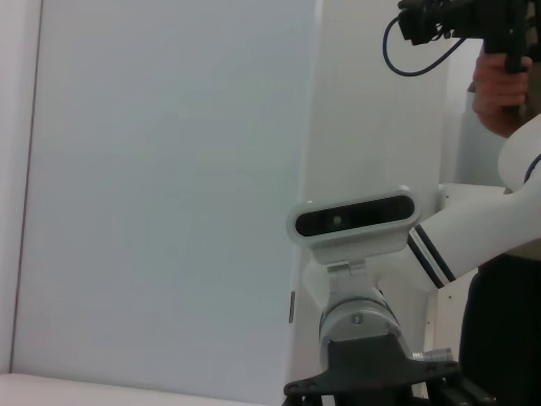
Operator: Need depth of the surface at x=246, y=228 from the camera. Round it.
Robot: Around 88 centimeters
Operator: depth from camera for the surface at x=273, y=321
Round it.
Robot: Around 88 centimeters
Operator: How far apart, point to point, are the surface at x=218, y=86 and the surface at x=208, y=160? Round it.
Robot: Around 10 centimeters
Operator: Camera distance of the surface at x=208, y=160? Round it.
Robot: Around 87 centimeters
